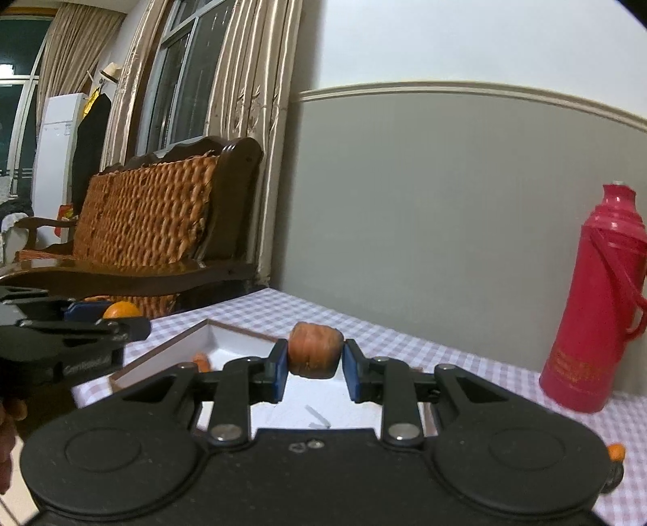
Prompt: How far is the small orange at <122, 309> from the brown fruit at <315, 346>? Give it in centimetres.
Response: 16

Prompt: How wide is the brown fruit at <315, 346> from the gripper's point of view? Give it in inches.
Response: 1

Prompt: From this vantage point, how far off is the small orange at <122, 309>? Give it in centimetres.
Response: 20

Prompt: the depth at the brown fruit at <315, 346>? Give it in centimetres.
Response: 13

